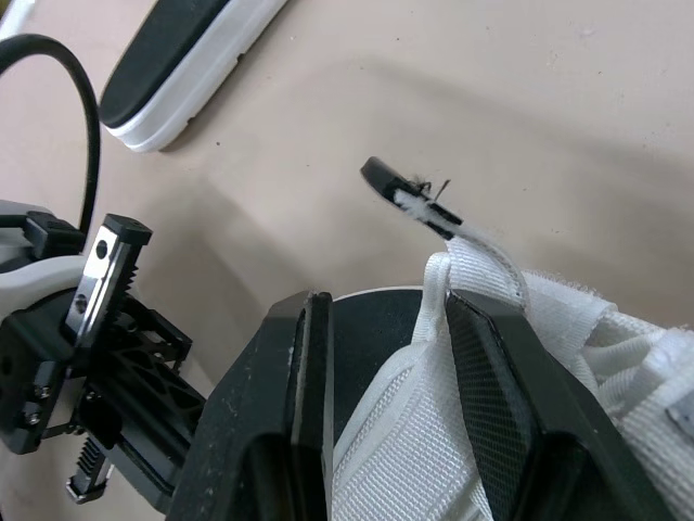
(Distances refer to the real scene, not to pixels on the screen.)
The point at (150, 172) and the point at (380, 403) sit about 20.8 cm from each other.
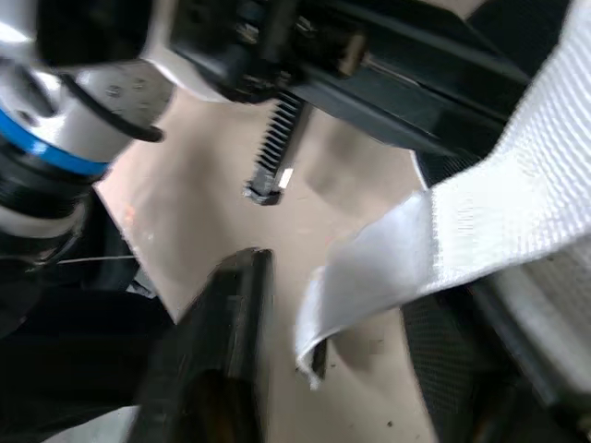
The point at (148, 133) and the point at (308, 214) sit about 10.0 cm from each other.
